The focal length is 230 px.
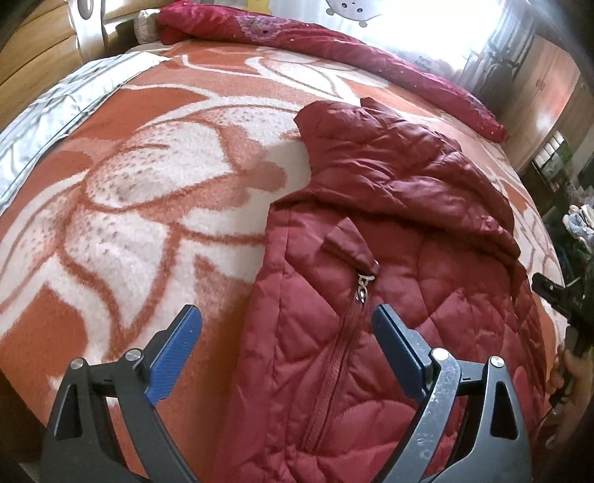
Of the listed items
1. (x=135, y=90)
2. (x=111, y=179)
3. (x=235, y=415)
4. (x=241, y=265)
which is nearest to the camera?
(x=235, y=415)

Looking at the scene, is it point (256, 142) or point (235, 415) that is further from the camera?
point (256, 142)

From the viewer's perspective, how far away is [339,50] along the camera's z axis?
66.5 centimetres

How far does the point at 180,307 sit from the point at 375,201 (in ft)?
0.679

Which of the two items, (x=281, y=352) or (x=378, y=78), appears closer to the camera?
(x=281, y=352)

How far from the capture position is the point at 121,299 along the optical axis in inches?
6.68

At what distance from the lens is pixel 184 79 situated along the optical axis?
42.0 centimetres

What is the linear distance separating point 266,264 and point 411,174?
19.7 centimetres

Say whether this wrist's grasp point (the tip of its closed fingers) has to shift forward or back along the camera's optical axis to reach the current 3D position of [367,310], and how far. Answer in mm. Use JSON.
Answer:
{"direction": "forward", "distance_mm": 45}

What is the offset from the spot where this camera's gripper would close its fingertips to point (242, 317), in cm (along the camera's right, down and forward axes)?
(-3.6, 2.8, 5.5)

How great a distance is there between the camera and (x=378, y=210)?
21.5cm

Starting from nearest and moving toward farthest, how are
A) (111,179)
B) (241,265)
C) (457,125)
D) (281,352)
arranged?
(281,352) → (241,265) → (111,179) → (457,125)

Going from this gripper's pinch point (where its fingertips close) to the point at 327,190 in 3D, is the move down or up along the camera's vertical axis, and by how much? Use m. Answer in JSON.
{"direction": "up", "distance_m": 0.087}

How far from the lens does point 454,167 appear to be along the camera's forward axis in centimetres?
23.8

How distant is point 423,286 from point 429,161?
164 mm

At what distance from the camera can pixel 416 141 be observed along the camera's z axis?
24.3 cm

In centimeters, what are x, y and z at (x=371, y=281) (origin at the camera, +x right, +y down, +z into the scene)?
(7.5, 3.3, 19.0)

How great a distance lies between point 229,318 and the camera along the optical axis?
0.182m

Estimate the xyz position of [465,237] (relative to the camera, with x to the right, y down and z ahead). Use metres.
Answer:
(0.233, -0.007, 0.230)

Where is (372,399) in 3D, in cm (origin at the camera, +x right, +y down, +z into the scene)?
(6.5, 11.8, 13.4)

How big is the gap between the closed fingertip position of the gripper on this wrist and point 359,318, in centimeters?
7.6

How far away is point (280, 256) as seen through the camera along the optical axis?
0.183 meters

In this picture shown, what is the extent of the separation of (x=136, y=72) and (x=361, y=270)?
27.83 inches

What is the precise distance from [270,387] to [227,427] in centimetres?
4.1

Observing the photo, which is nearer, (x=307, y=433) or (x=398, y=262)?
(x=307, y=433)

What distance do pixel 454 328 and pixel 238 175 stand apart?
301mm

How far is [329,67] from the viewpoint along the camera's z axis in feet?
2.061
